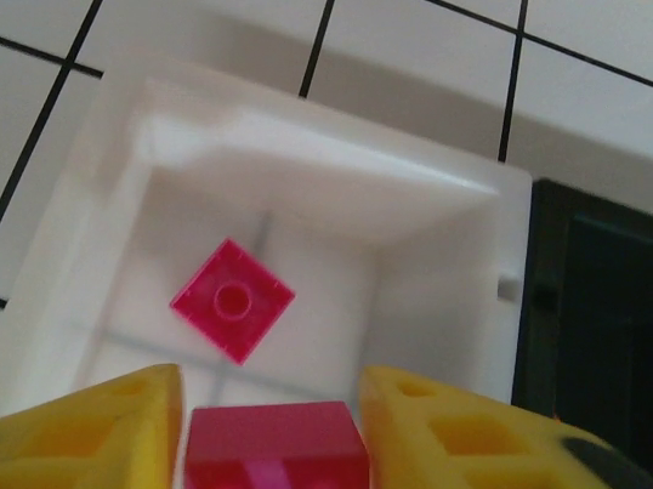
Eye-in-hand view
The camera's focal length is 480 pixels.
the pink brick at pixel <232, 299> vs the magenta brick at pixel <271, 448> nearest fingers: the magenta brick
